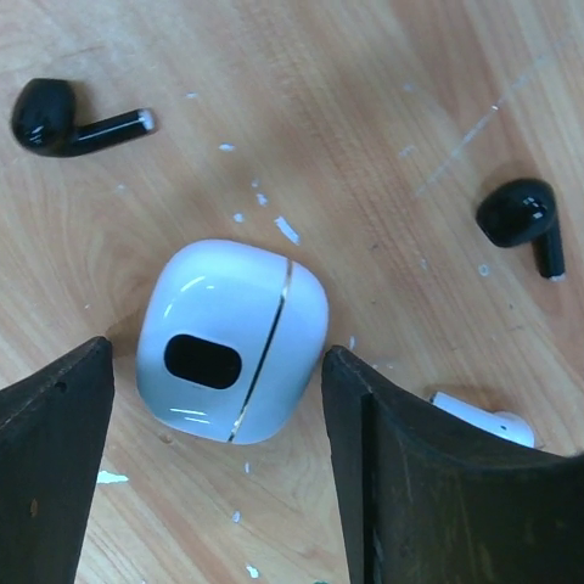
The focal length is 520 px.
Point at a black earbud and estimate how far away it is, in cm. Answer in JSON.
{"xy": [46, 133], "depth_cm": 11.9}
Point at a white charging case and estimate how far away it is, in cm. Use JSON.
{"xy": [236, 315], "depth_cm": 12.3}
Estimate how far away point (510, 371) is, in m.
0.15
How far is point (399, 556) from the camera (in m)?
0.08
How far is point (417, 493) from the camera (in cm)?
7.0
